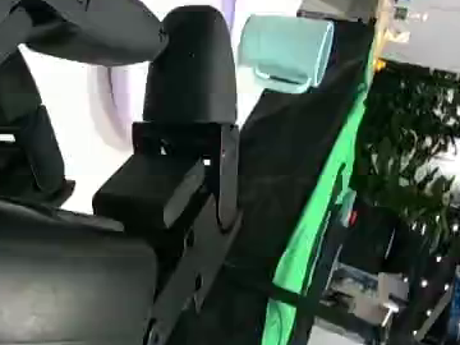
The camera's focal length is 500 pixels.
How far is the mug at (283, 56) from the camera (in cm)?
59.3
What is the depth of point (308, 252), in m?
1.02
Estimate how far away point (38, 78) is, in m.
0.27
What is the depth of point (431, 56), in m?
2.36
